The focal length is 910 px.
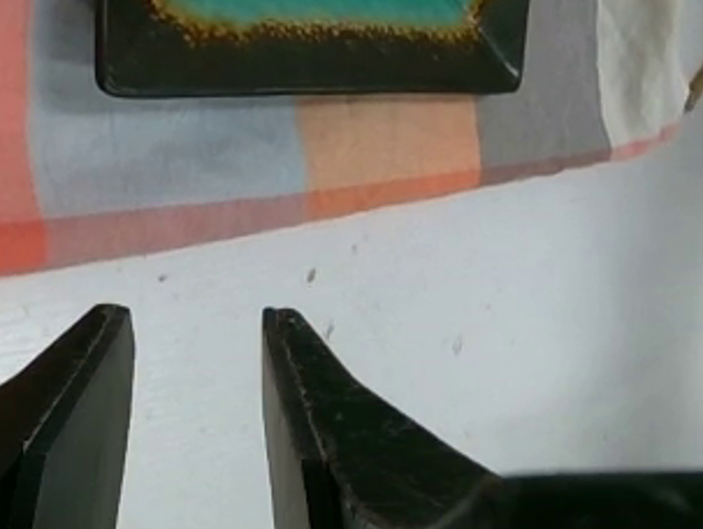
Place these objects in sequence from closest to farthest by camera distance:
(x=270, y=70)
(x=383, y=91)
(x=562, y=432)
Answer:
(x=270, y=70)
(x=383, y=91)
(x=562, y=432)

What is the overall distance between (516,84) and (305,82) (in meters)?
0.122

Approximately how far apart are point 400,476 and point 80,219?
0.198 m

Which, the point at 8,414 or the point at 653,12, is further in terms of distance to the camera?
the point at 653,12

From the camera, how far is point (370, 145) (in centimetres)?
34.0

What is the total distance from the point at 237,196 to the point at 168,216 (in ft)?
0.087

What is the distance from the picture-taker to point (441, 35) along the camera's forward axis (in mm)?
350

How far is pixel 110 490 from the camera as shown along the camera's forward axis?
0.397ft

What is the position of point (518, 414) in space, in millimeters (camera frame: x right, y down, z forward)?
(84, 76, 485)

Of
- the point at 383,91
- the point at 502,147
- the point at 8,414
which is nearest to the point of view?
the point at 8,414

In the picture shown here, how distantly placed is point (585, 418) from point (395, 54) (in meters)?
0.291

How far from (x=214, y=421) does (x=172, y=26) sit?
0.144 metres

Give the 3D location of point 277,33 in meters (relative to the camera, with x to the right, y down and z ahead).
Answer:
(-0.024, -0.074, 0.287)

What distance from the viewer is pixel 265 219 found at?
1.018ft

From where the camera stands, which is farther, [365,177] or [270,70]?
[365,177]

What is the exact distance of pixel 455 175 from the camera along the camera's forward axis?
38.1 cm

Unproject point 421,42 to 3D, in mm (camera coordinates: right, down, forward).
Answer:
(25, -82, 340)

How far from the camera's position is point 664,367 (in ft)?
2.000

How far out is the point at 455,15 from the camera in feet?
1.167

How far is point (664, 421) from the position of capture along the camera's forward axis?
628 millimetres

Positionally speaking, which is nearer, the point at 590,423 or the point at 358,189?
the point at 358,189

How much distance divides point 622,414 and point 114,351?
1.637 feet

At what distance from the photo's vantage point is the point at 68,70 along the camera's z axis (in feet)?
0.814
